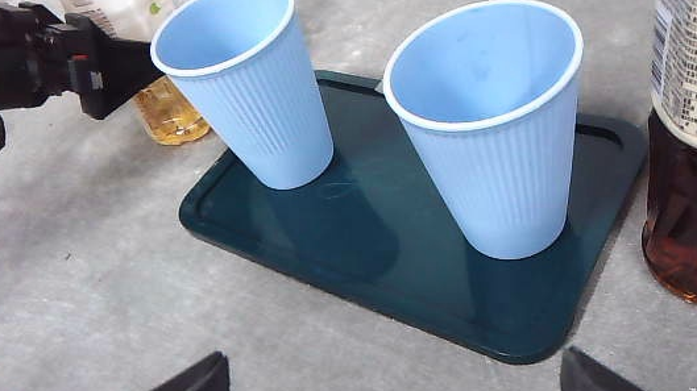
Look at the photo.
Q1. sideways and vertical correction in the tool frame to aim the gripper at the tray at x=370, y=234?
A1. Left: 0.014m, then down: 0.057m.

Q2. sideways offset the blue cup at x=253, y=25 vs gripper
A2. Left: 0.084m.

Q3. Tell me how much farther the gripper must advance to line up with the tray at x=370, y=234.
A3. 0.217m.

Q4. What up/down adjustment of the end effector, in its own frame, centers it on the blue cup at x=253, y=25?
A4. Up: 0.056m.

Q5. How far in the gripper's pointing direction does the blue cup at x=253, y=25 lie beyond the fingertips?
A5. 0.269m.

